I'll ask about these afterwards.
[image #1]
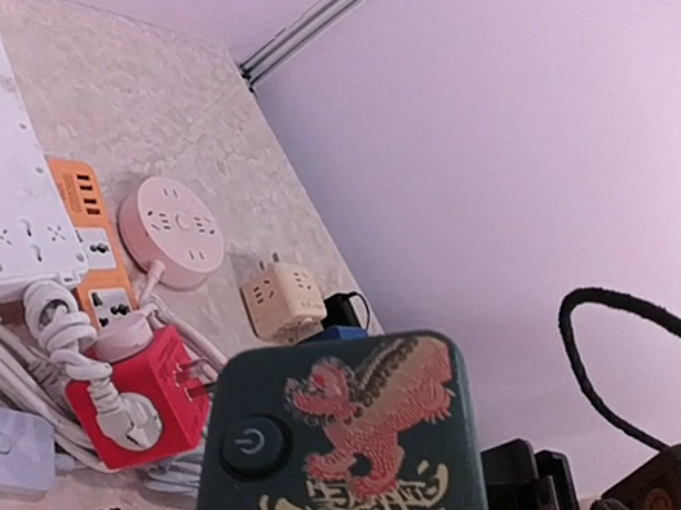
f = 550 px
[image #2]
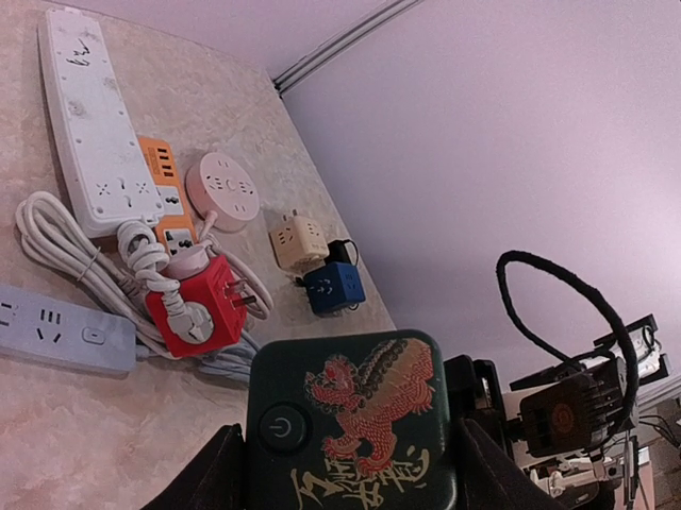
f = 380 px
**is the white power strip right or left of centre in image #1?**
Left.

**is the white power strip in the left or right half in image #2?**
Left.

